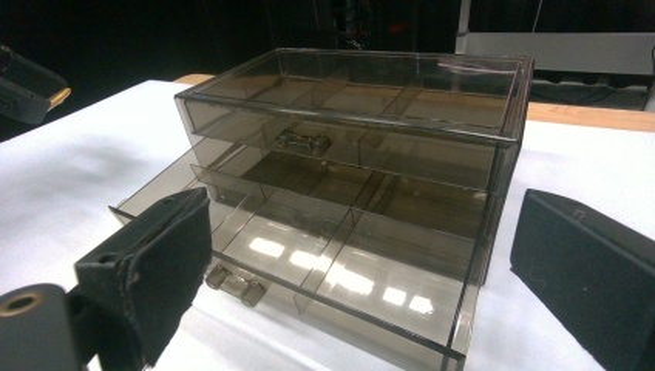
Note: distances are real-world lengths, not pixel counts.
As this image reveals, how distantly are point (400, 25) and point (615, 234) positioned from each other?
1.863 meters

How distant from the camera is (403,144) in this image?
18.3 centimetres

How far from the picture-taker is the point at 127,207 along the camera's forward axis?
0.748ft

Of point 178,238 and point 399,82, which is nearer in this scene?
point 178,238

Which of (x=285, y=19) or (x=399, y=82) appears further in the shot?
(x=285, y=19)

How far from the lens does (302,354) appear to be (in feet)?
0.621

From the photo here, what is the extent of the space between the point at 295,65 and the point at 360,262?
0.671 feet

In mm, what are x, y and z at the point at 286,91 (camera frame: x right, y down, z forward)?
(-40, -92, 333)

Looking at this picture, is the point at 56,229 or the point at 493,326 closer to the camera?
the point at 493,326

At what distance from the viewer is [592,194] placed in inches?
10.51

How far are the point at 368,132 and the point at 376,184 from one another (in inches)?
1.39

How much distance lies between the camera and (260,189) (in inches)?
10.39

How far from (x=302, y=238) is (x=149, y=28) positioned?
4.289 ft

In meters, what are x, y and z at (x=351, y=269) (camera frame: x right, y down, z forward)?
(0.017, 0.059, 0.233)

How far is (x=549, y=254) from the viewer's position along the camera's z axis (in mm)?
80

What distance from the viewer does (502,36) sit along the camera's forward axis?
155.9cm

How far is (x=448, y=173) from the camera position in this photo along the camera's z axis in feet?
0.589

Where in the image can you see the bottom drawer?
(309,271)
